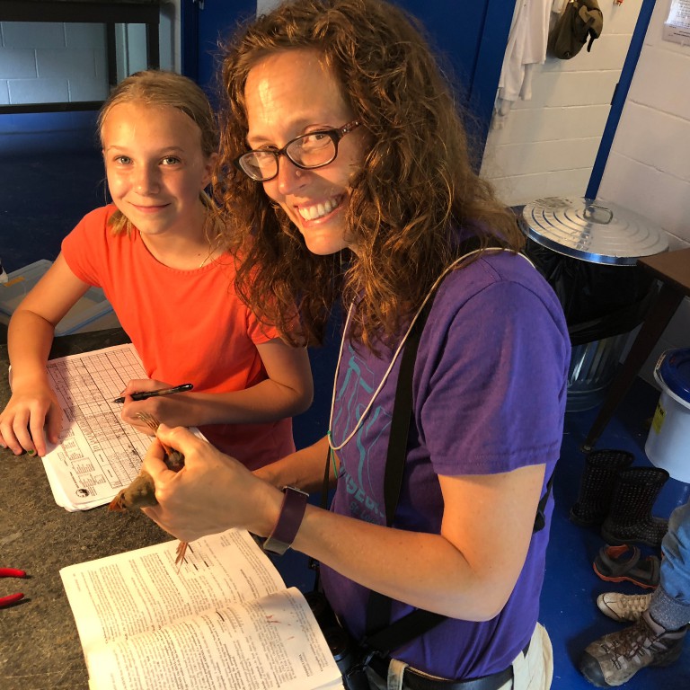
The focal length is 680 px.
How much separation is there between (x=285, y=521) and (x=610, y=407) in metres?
2.16

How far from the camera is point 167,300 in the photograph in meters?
1.42

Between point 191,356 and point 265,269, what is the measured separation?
407 mm

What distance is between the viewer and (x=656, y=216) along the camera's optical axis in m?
2.91

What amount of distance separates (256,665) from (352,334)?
435 millimetres

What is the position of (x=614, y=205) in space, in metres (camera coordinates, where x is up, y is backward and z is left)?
(0.58, -2.85, -1.12)

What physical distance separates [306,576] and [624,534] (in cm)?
107

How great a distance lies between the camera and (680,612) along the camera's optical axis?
6.16 feet

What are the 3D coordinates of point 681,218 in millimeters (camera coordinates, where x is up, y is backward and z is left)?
(520, -2818, -1385)

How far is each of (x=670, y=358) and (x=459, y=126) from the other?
6.35 feet

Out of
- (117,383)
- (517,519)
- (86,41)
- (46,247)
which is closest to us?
(517,519)

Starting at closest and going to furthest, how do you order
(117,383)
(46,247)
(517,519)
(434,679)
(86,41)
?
1. (517,519)
2. (434,679)
3. (117,383)
4. (46,247)
5. (86,41)

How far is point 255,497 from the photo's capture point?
826mm

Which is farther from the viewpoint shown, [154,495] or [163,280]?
[163,280]

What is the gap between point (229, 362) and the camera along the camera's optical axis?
1428 millimetres

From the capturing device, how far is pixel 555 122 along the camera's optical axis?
436 centimetres

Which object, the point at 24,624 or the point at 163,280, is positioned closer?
the point at 24,624

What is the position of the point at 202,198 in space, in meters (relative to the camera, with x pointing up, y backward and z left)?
(0.31, -1.44, 0.30)

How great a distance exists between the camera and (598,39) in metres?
4.11

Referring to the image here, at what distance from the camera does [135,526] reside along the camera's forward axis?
104 cm

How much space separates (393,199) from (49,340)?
967 mm

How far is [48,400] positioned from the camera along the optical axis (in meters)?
1.23

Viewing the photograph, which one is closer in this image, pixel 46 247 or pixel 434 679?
pixel 434 679
